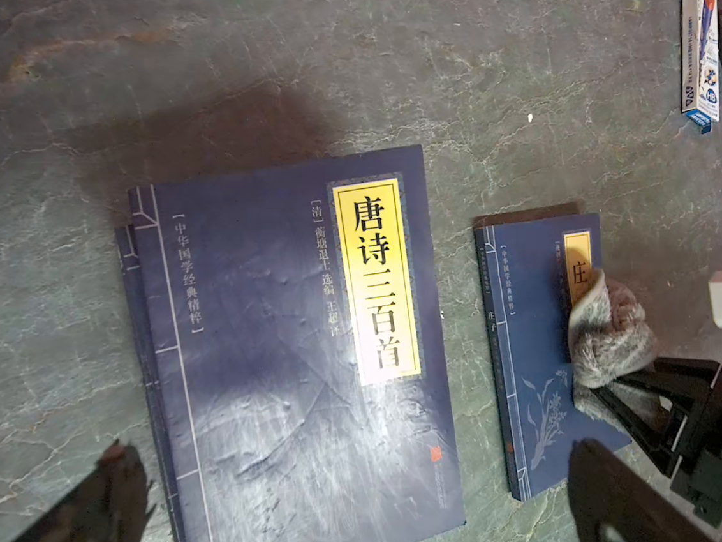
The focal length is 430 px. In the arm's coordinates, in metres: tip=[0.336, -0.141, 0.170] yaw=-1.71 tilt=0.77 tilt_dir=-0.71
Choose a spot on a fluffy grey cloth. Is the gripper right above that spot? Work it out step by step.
Fluffy grey cloth: pixel (609, 337)
Going straight down, the gripper lands at: (244, 380)
Gap right in the image ≈ 0.269 m
Gap up in the image ≈ 0.005 m
Image right, in the arm's axes = (cos(yaw), sin(yaw)) = (cos(-1.71), sin(-1.71)) = (-0.139, -0.990)
Image up, in the arm's axes = (-sin(yaw), cos(yaw)) = (0.990, -0.139)
Move = gap right × image right + gap up × image up = 0.269 × (-0.139, -0.990) + 0.005 × (0.990, -0.139) = (-0.032, -0.267) m
New position = tip + move = (0.336, -0.141) + (-0.032, -0.267) = (0.304, -0.408) m
Distance to move = √((-0.032)² + (-0.267)²) = 0.269 m
Lined up (within 0.02 m)? 0.269 ≥ 0.02, so no
